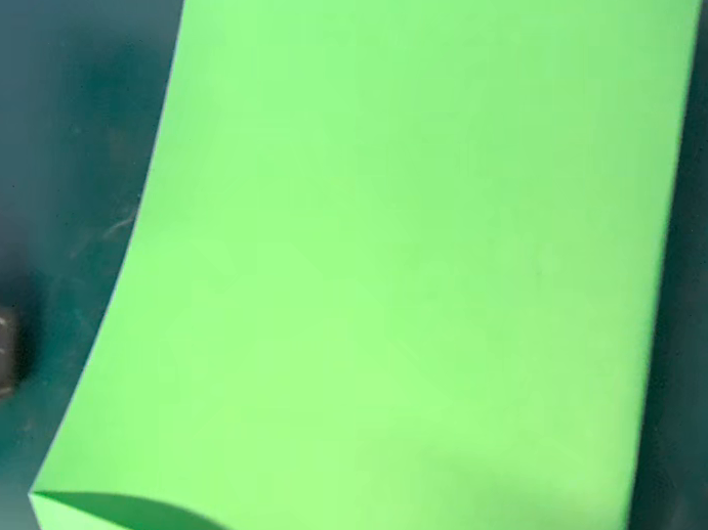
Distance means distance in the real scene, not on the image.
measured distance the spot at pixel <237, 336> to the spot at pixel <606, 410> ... 6.0cm
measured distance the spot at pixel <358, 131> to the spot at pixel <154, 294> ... 4.7cm
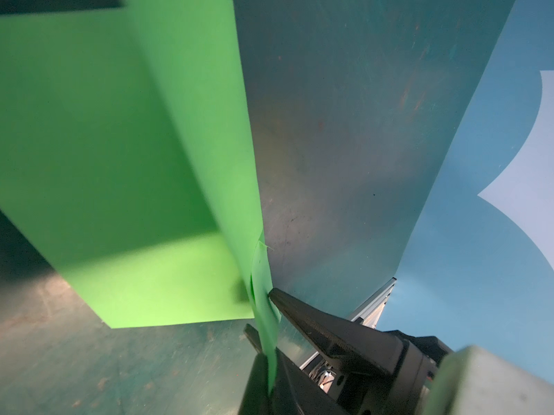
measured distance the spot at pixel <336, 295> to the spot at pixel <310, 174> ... 21.8cm
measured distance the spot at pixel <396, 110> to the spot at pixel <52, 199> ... 26.7cm
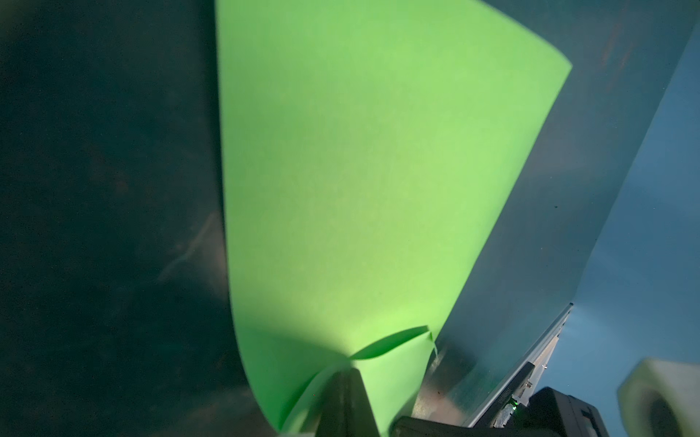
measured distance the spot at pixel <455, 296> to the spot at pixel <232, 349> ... 11.2cm
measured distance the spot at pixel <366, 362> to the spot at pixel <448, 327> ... 6.7cm
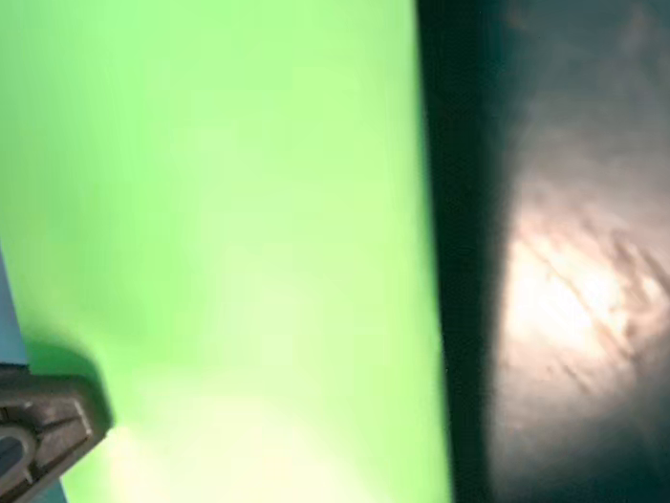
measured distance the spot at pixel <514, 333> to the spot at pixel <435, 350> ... 1.2cm
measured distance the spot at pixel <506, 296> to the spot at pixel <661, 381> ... 1.8cm
